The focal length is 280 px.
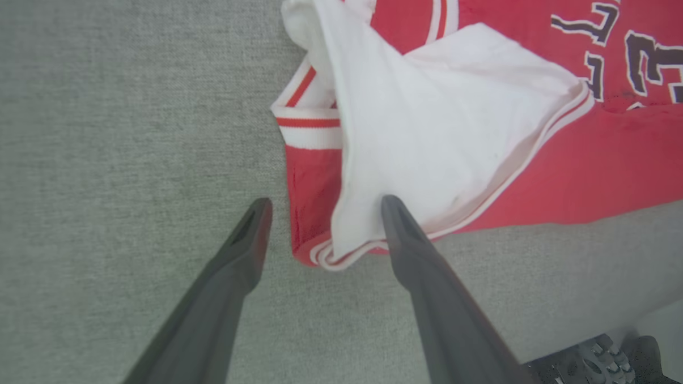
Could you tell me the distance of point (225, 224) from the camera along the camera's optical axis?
0.122 meters

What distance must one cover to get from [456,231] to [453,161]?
4.7 centimetres

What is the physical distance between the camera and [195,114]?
4.64 inches

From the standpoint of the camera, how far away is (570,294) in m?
0.186

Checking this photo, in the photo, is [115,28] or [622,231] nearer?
[115,28]

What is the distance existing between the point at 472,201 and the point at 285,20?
0.383 ft

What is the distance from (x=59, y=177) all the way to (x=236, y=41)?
3.61 inches

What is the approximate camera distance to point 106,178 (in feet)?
0.363

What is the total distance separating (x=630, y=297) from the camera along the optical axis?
0.211 meters

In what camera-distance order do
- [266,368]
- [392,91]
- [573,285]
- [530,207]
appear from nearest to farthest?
1. [392,91]
2. [266,368]
3. [530,207]
4. [573,285]

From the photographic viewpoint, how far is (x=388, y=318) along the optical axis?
0.486ft

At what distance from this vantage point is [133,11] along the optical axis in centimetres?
11.2

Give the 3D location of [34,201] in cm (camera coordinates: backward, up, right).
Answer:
(-10.5, -0.4, -12.2)

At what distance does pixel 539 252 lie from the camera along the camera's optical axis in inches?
6.70

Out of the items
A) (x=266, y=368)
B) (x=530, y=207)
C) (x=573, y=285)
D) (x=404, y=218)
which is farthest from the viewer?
(x=573, y=285)

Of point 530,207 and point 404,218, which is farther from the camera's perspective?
point 530,207

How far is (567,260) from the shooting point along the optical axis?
0.178 meters

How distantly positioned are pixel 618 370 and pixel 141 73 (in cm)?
70.9

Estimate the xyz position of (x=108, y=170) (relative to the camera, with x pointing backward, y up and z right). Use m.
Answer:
(-0.111, 0.009, -0.095)

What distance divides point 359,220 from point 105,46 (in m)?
0.128

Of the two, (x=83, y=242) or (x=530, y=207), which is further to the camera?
(x=530, y=207)

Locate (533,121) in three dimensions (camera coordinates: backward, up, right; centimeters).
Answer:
(-13.6, 3.5, 9.6)

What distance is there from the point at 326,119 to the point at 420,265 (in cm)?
7.7
